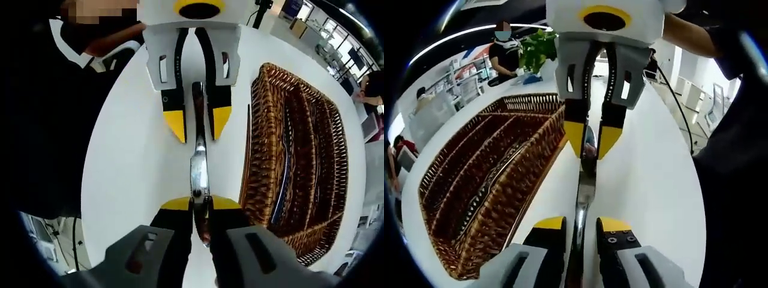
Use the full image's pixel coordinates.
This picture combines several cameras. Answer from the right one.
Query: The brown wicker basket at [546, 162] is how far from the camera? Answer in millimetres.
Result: 176 mm.
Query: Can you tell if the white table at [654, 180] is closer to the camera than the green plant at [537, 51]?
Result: Yep.
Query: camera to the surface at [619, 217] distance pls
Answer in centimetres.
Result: 12.6 cm.
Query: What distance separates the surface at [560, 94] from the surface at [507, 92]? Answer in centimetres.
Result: 62.9 cm.
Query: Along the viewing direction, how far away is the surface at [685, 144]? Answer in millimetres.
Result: 208 mm.
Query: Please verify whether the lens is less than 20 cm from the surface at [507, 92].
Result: Nope.
